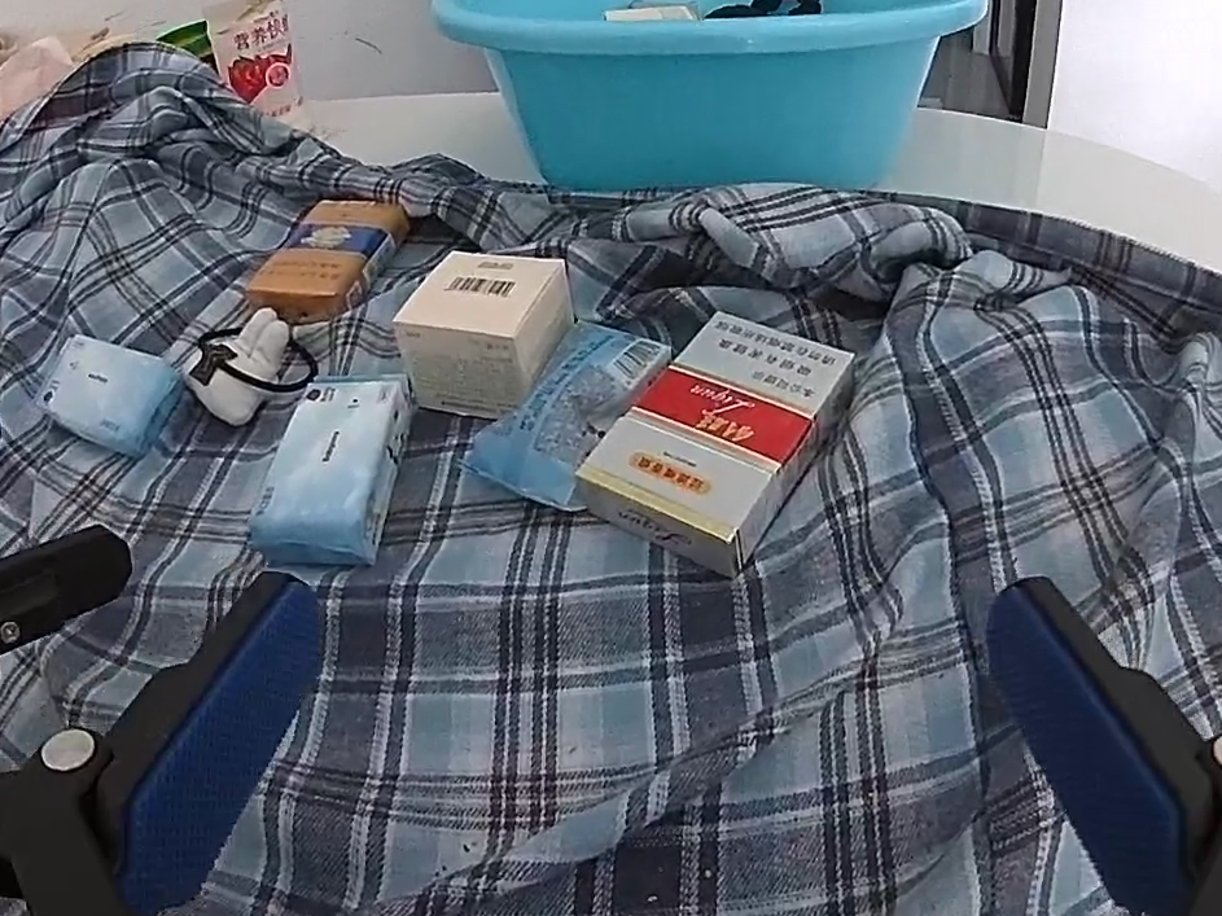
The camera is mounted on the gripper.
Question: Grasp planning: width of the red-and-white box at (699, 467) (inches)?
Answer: 2.2 inches.

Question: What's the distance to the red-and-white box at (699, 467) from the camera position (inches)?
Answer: 9.3 inches.

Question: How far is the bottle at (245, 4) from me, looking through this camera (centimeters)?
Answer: 49.6 centimeters.

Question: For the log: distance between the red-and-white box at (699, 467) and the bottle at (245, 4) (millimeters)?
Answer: 501 millimeters.

